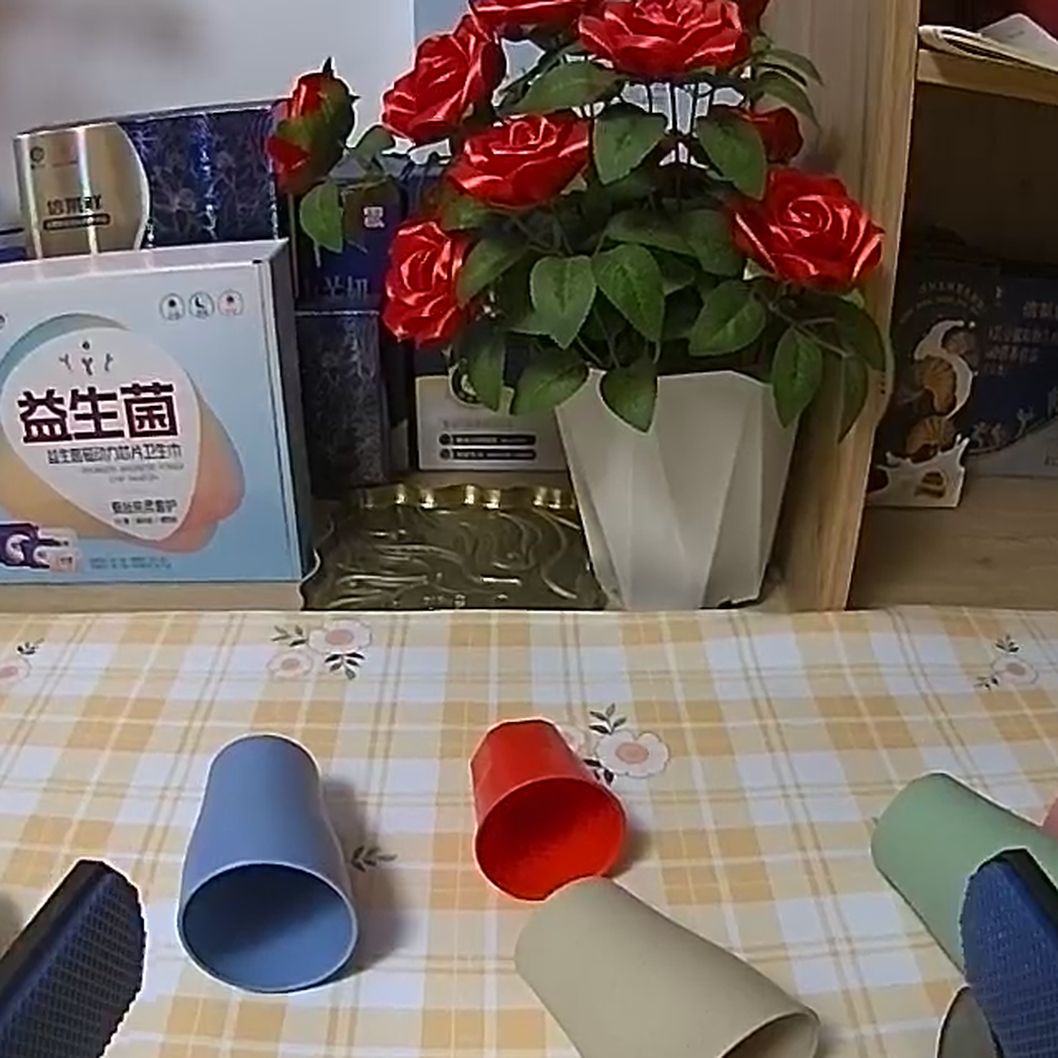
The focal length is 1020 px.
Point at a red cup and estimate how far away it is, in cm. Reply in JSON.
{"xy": [548, 818], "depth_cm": 45.9}
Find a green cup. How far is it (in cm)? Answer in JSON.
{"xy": [944, 827], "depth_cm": 39.9}
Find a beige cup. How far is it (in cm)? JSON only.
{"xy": [686, 1035], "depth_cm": 30.0}
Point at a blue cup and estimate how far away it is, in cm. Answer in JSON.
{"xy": [272, 923], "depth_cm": 40.3}
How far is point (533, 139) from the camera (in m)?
0.447
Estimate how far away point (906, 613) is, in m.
0.637
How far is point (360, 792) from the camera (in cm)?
49.2
